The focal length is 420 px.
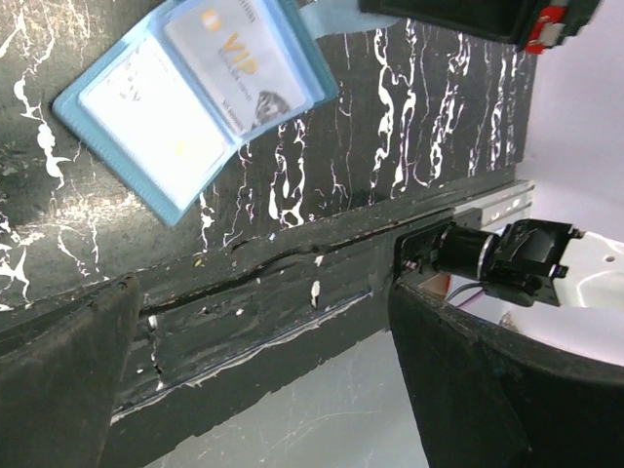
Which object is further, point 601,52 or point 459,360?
point 601,52

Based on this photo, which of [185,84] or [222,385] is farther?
[222,385]

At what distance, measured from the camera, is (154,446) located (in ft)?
1.007

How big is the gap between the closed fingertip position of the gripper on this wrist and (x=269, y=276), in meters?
0.219

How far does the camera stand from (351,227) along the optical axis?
437mm

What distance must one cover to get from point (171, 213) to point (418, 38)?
0.319m

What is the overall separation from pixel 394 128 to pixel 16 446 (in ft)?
1.390

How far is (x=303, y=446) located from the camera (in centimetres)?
44.8

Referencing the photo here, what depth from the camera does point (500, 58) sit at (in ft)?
1.907

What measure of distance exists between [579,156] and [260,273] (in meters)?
0.581

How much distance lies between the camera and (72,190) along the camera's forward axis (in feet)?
0.757

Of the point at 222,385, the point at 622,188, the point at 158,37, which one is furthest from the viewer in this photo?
the point at 622,188

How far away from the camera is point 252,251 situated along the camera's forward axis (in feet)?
1.129

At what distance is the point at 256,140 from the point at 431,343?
0.786ft

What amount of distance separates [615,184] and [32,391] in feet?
2.573

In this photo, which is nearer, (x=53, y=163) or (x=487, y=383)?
(x=487, y=383)

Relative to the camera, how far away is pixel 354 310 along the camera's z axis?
18.08 inches

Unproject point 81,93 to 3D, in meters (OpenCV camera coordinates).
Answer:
(-0.128, -0.078, 0.222)

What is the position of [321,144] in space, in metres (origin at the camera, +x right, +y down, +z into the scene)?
(0.007, -0.078, 0.371)

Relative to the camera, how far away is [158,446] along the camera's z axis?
0.310 m

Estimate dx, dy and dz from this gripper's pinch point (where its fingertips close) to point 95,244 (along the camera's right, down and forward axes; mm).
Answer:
(-115, -13, 98)

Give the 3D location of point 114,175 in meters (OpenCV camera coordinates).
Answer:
(-0.121, -0.035, 0.246)

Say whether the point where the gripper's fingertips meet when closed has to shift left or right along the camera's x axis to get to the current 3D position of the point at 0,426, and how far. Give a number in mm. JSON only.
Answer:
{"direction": "left", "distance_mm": 37}

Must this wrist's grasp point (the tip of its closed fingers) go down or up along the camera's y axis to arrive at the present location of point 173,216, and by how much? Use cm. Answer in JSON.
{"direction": "up", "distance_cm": 3.1}

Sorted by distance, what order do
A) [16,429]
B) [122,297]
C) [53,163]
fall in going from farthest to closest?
[53,163] → [122,297] → [16,429]

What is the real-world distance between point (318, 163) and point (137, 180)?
167 mm

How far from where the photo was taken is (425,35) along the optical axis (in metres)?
0.449
